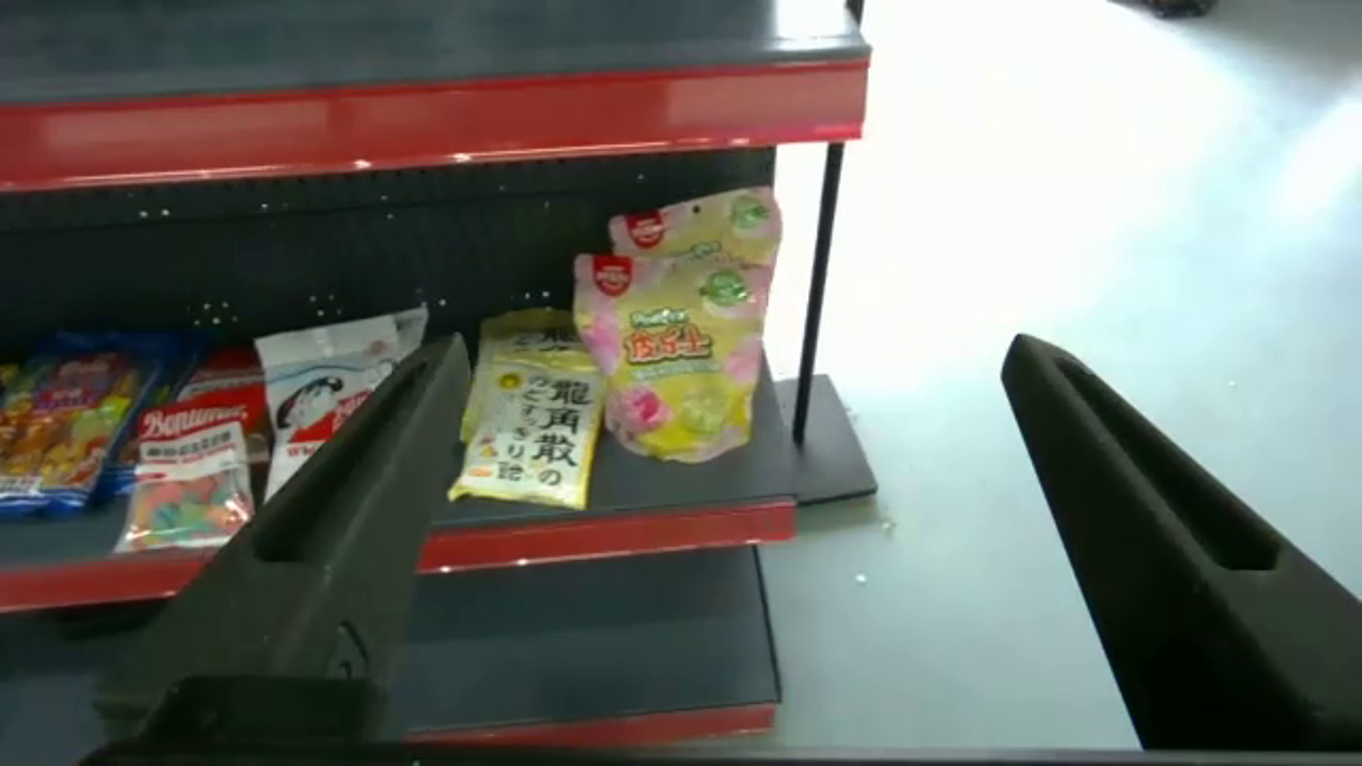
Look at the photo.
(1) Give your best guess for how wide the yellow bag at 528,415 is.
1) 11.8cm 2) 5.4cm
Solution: 1)
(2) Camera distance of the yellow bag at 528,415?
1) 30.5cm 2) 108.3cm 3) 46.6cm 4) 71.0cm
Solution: 4)
